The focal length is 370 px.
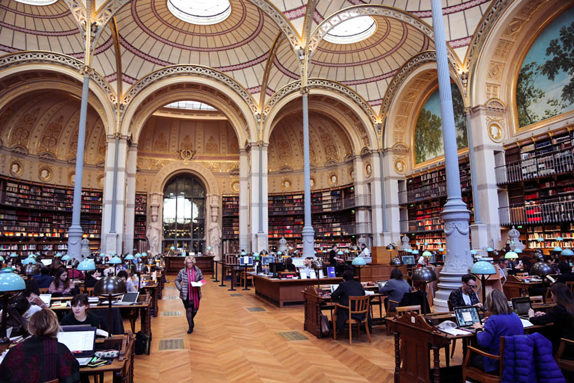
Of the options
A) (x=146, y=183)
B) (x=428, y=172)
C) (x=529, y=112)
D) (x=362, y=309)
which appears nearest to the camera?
(x=362, y=309)

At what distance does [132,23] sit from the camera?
17359 mm

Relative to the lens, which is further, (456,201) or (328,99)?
(328,99)

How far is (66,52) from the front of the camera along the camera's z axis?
17328 millimetres

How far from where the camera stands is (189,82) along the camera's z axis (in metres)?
19.4

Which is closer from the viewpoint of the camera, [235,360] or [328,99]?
[235,360]

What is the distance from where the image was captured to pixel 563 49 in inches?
492

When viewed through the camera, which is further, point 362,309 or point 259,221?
point 259,221

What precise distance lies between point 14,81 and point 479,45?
1997 centimetres

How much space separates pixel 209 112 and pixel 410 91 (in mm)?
12508

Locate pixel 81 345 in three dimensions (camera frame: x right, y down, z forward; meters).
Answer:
(-1.64, 1.23, 2.98)

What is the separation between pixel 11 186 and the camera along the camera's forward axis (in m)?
18.3

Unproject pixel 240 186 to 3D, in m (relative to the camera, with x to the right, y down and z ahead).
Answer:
(-2.66, -0.31, 21.12)

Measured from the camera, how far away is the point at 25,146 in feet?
64.1

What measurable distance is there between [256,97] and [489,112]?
11271mm

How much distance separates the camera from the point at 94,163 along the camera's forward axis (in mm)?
22344

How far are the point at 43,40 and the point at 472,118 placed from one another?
61.9ft

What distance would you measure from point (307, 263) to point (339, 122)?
12410 mm

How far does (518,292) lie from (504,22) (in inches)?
392

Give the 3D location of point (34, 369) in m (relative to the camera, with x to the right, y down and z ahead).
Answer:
(-1.64, 1.16, 2.41)

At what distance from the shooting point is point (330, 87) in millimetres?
20109

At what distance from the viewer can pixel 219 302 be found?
33.2ft

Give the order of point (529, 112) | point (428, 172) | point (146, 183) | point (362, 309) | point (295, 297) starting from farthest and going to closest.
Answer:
1. point (146, 183)
2. point (428, 172)
3. point (529, 112)
4. point (295, 297)
5. point (362, 309)
